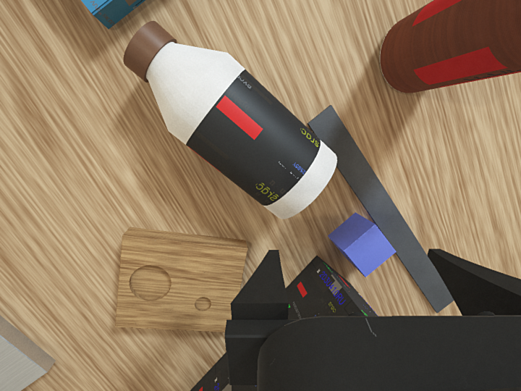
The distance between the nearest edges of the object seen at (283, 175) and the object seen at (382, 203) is 14 mm.
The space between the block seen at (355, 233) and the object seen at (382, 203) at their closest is 7 mm.
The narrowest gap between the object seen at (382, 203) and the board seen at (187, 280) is 95 mm.
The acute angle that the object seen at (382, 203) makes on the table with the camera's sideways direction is 52 degrees.
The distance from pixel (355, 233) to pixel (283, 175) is 91 mm.
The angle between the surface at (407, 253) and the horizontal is 0 degrees.
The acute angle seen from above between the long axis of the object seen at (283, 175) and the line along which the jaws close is 41 degrees.
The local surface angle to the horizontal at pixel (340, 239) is 90 degrees.
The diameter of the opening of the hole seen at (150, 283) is 30 mm.
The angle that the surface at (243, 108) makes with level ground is 16 degrees.
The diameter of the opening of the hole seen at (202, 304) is 13 mm.
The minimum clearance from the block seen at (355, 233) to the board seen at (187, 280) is 70 mm.
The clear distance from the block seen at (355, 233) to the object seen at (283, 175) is 57 mm.
